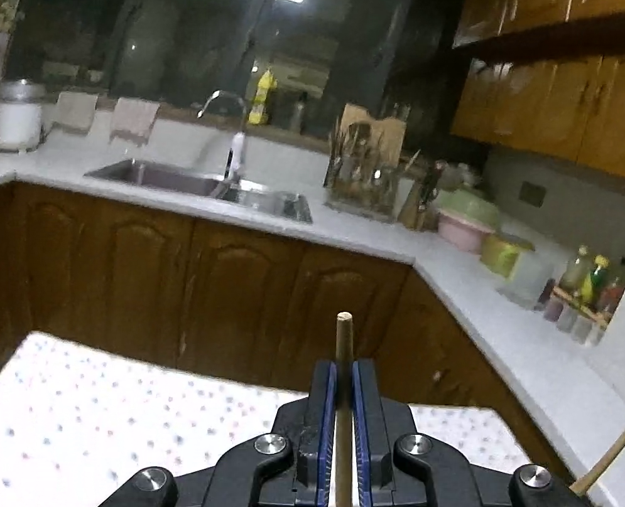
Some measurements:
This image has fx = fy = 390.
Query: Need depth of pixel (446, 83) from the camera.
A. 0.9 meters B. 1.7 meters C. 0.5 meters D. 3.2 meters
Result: B.
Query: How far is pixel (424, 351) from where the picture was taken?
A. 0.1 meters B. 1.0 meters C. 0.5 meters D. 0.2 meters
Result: B.
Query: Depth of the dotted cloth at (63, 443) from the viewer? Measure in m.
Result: 0.3 meters
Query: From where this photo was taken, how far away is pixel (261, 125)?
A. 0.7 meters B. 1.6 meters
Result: B.
